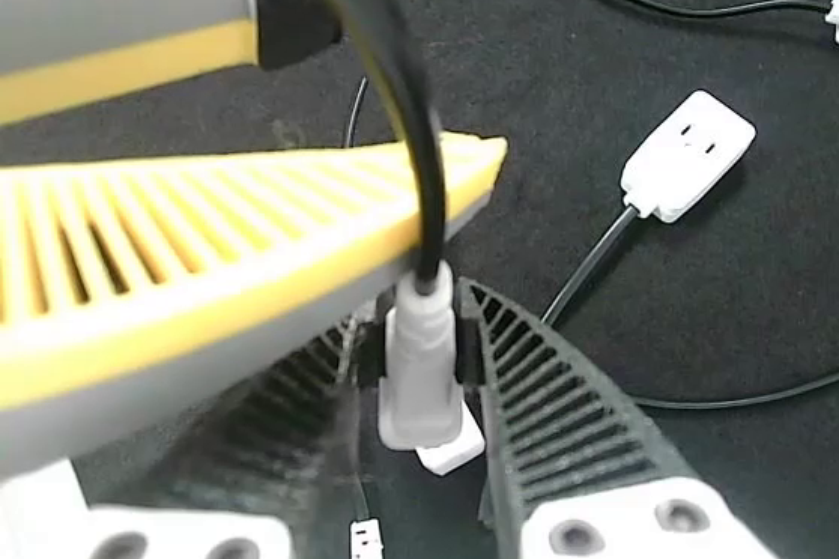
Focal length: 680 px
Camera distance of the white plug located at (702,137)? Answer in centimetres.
26.8 cm
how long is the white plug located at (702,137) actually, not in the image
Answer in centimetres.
5.4 cm
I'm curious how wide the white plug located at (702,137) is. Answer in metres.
0.031 m
